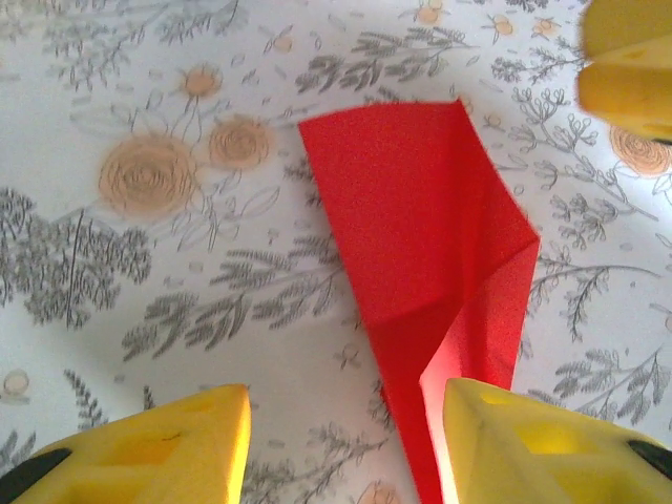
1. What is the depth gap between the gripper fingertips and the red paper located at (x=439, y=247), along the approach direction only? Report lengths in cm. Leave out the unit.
9.6
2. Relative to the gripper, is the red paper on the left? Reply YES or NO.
NO
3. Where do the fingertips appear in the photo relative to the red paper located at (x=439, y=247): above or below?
below
